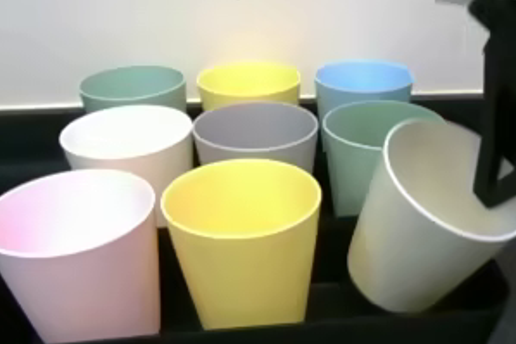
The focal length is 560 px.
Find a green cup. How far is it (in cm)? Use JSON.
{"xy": [133, 87], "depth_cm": 44.7}
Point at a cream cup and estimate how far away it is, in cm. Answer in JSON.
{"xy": [430, 235], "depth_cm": 26.0}
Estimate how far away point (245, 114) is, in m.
0.412
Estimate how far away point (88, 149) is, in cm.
36.4
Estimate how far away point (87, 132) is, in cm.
37.0
